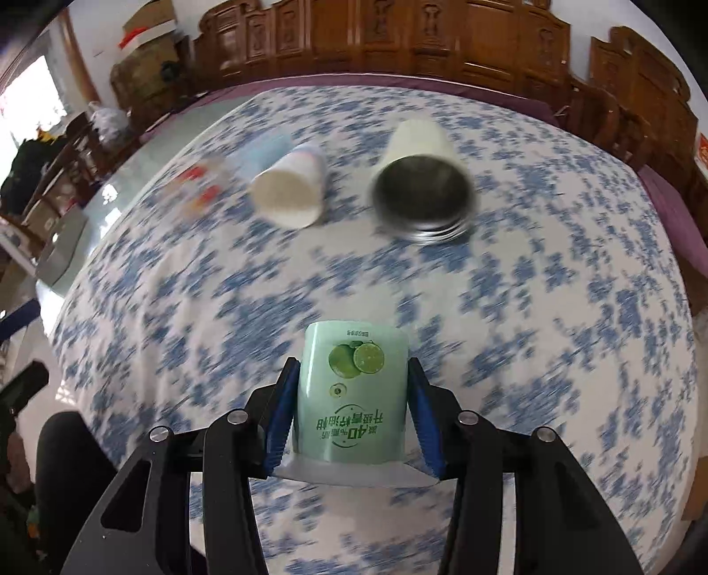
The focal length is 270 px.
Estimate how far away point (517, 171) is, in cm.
29.2
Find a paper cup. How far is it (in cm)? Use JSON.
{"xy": [286, 194], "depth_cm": 24.4}
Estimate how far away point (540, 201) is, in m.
0.26
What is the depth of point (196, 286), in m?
0.25
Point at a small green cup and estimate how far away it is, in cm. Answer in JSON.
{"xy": [350, 418], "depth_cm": 9.1}
